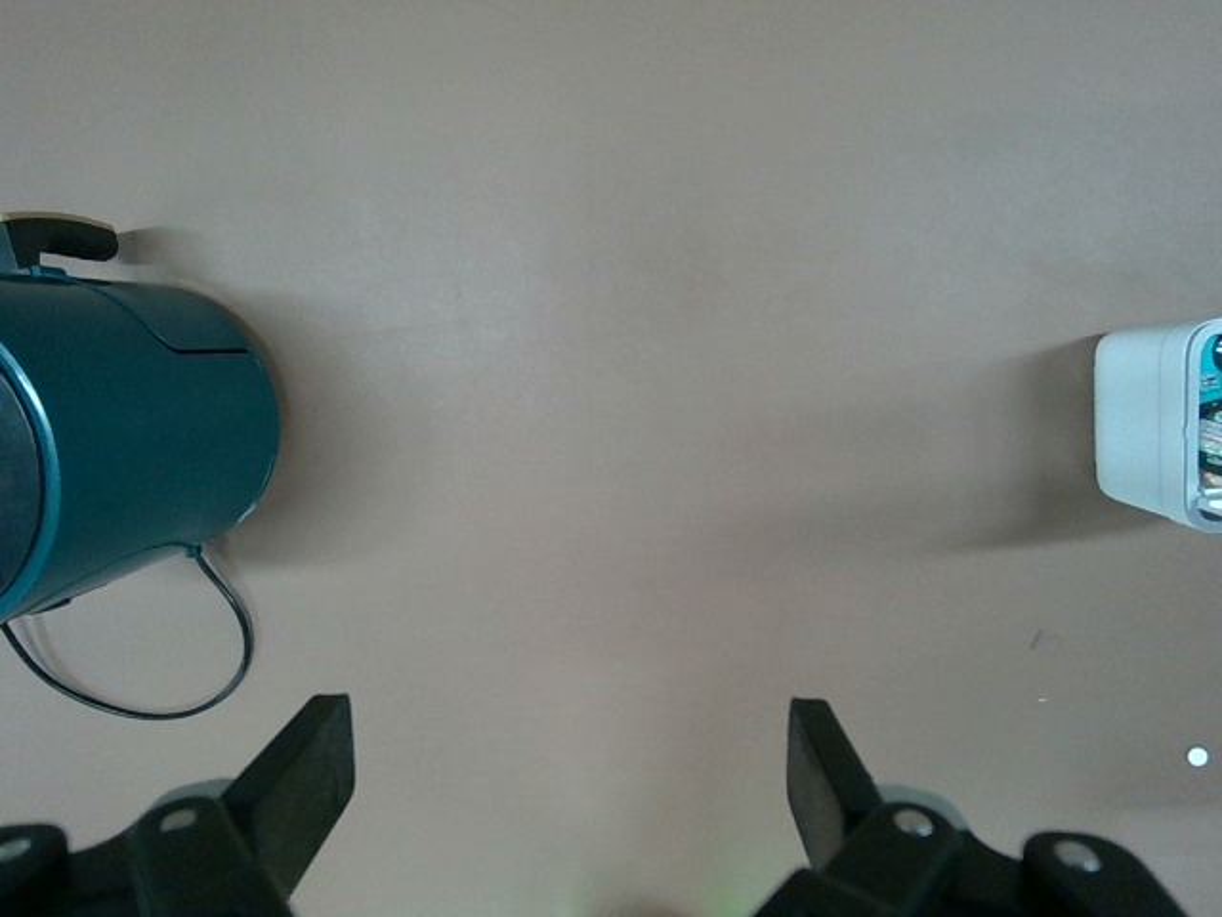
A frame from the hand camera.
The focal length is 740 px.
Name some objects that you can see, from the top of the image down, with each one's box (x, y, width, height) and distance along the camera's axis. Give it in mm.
1. teal trash can: [0, 214, 279, 407]; 467 mm
2. white plastic container: [1094, 319, 128, 214]; 530 mm

